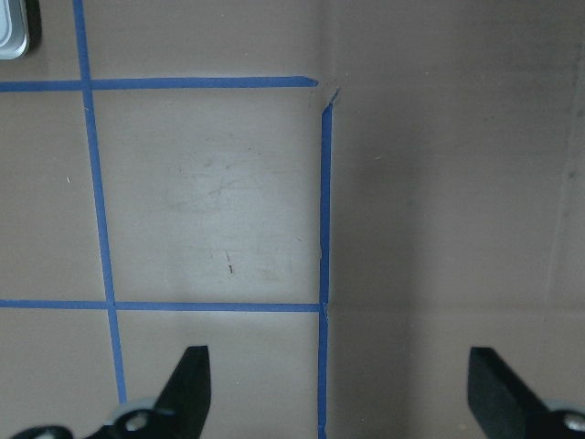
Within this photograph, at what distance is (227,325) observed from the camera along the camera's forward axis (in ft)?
1.555

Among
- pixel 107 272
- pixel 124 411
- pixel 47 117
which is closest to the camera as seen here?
pixel 47 117

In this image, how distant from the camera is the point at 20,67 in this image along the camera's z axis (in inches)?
16.29

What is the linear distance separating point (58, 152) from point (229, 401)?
332mm

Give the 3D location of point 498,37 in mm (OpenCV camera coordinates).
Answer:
(182, -166, 391)

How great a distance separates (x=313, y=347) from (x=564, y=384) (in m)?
0.288

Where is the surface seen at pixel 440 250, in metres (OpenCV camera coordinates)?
(0.146, 0.033, 0.444)

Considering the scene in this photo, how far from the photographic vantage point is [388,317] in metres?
0.465

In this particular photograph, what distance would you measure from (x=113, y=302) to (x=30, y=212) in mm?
128

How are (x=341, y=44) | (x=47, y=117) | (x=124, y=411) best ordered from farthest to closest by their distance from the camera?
(x=124, y=411) > (x=47, y=117) > (x=341, y=44)

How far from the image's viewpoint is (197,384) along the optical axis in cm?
12.4

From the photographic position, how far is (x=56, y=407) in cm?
51.1

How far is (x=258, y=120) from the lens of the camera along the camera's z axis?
1.371 ft

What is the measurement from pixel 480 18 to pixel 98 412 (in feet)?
1.943

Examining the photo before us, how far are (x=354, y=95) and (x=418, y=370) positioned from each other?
0.309 metres

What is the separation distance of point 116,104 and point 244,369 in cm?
31.5

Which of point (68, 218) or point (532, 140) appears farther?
point (68, 218)

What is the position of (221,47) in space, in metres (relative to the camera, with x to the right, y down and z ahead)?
(-0.074, -0.161, 0.403)

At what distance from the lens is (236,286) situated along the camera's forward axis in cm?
46.2

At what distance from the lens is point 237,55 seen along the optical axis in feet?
1.325

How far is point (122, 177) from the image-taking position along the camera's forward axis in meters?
0.438

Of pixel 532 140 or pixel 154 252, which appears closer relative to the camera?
pixel 532 140

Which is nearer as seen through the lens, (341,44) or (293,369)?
(341,44)
